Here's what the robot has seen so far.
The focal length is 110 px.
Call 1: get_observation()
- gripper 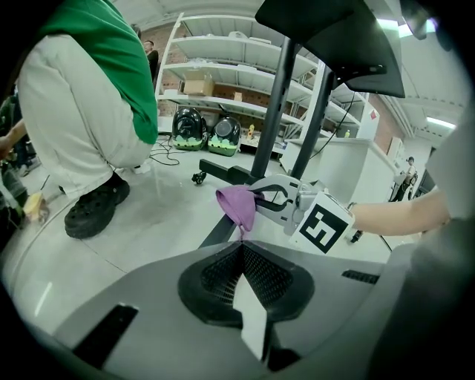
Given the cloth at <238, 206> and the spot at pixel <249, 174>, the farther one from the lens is the spot at pixel <249, 174>.
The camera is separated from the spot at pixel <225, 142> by 40.7 inches.
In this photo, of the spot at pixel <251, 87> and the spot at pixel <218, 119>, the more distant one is the spot at pixel <251, 87>.
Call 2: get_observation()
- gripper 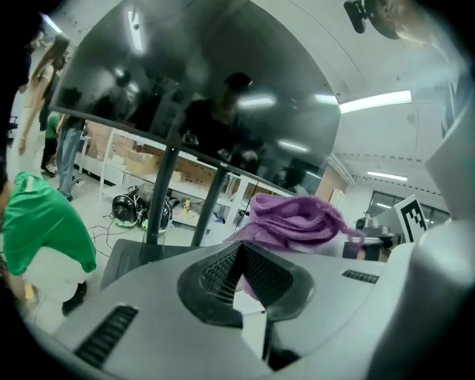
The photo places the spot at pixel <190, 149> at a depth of 10.4 inches.
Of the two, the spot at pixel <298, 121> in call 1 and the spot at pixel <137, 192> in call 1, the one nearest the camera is the spot at pixel <137, 192> in call 1.
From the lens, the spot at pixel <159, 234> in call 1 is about 10.1 inches away.
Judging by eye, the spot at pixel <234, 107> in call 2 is 10.7 inches from the camera.
